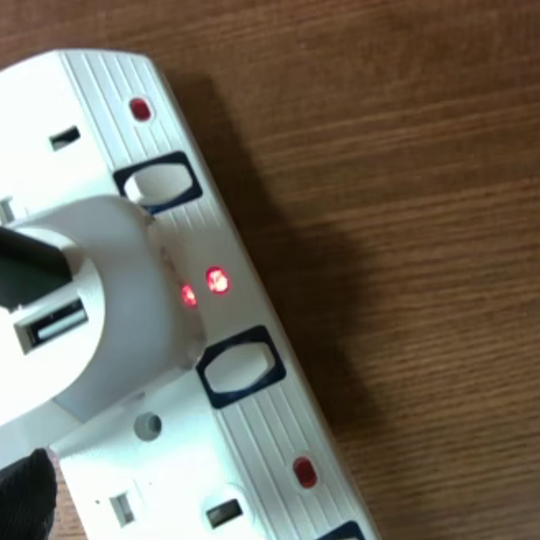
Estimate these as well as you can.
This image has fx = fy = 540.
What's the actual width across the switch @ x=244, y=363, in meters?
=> The switch @ x=244, y=363 is approximately 0.011 meters in width.
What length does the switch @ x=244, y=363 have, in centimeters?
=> Along its longest axis, the switch @ x=244, y=363 measures 1.7 centimeters.
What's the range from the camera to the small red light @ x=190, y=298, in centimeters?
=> Looking through the camera, the small red light @ x=190, y=298 is about 11.9 centimeters away.
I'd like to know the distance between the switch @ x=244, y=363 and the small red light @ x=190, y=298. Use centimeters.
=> The distance from the switch @ x=244, y=363 to the small red light @ x=190, y=298 is 2.6 centimeters.
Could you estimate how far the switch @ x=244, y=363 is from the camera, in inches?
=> Measured from the camera, the switch @ x=244, y=363 is 5.4 inches away.
